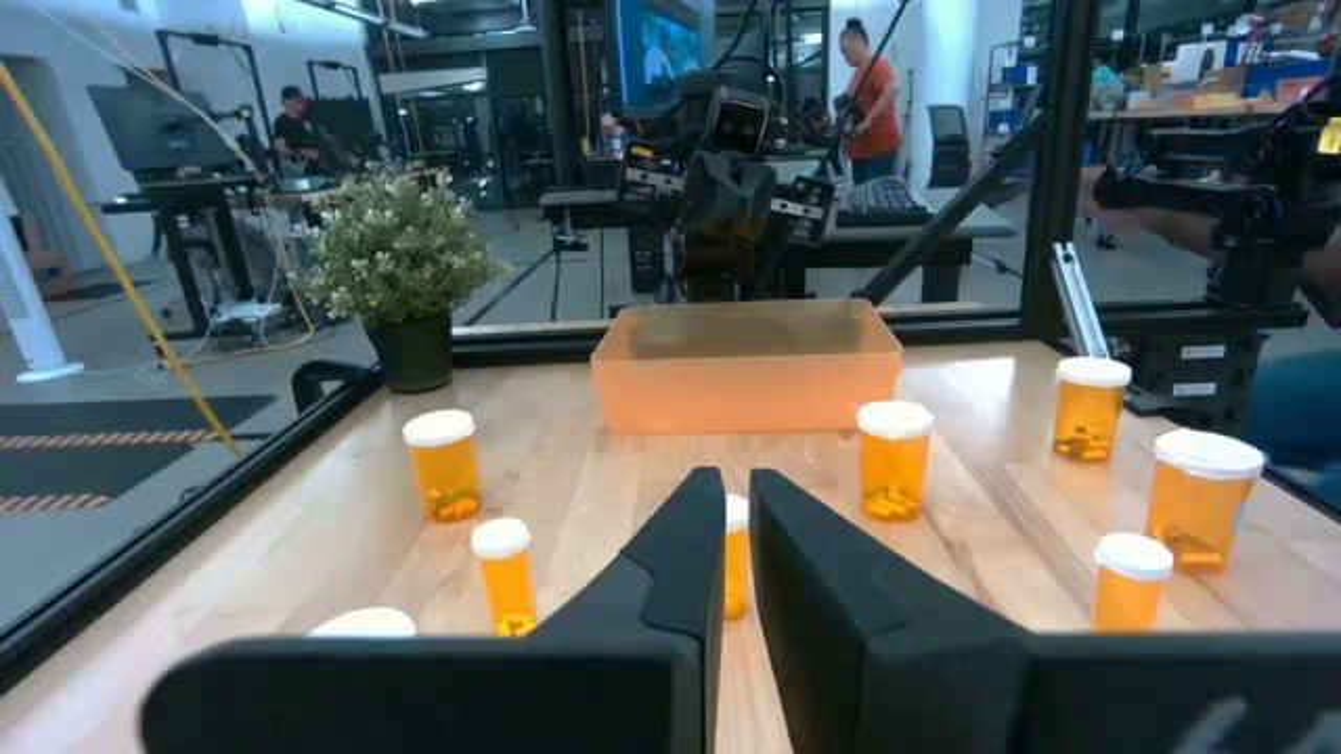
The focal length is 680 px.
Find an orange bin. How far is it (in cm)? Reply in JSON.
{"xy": [765, 365], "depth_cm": 52.5}
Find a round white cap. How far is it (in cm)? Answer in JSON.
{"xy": [1134, 556], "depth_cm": 28.2}
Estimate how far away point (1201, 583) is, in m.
0.352
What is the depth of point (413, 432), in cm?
44.1
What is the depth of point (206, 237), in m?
3.796
